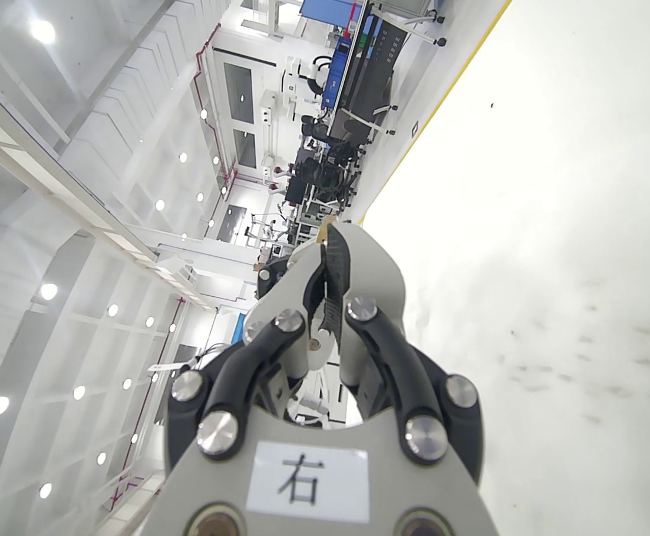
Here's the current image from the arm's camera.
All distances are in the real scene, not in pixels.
The Euclidean distance from the point at (105,187) to the point at (538,139) measures 4.01 m.
From where the picture was taken, the point at (217,258) is about 4.55 m away.
The point at (293,129) sits 4.77 m from the camera.
In this image, the depth of the point at (310,69) is roughly 3.55 m.
Between the point at (313,72) and the point at (195,326), the nearer to the camera turns out to be the point at (313,72).
From the camera's viewpoint, the closer of the point at (538,139) and the point at (105,187) is the point at (538,139).
